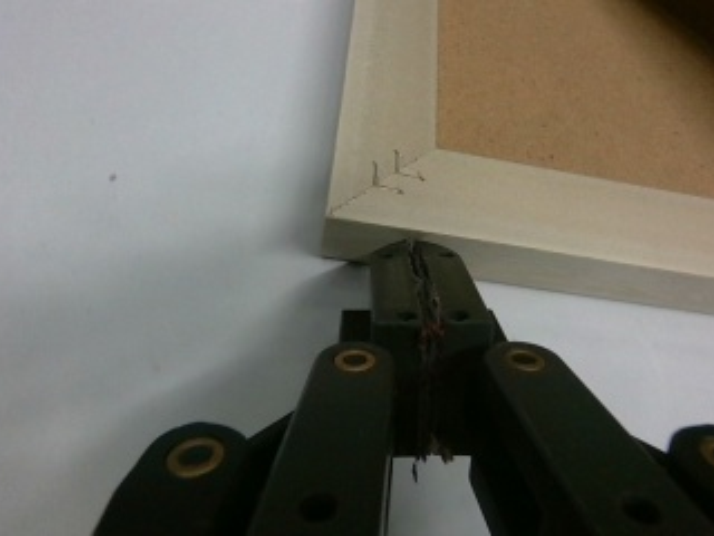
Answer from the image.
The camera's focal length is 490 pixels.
camera to point <92, 97> distance pls
Round it. -> 13 centimeters
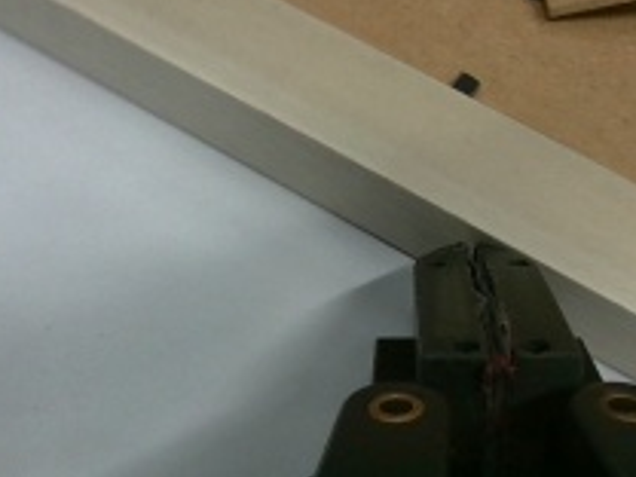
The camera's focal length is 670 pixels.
camera to point <573, 56> distance pls
Round it. -> 16 centimeters
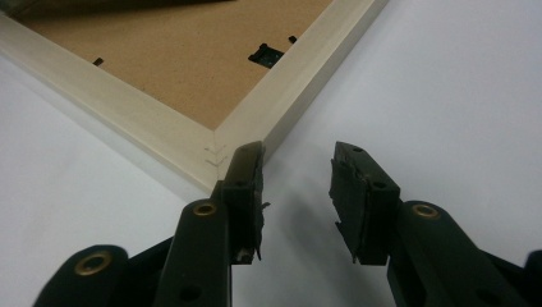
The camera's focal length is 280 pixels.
camera to point <119, 27> distance pls
Round it. -> 19 centimeters
